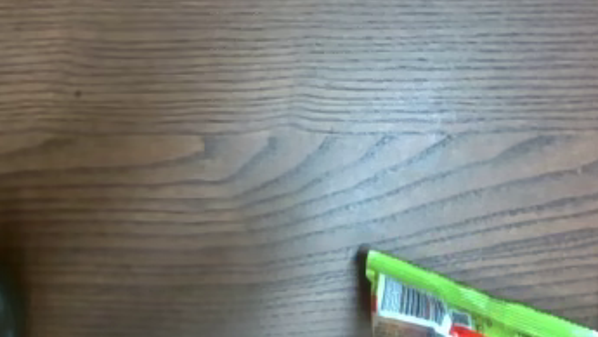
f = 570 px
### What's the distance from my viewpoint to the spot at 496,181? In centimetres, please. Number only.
32.5

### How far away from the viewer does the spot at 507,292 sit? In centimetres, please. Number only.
32.5

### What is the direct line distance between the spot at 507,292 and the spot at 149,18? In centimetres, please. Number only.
24.6

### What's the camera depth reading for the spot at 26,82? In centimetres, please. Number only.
29.9

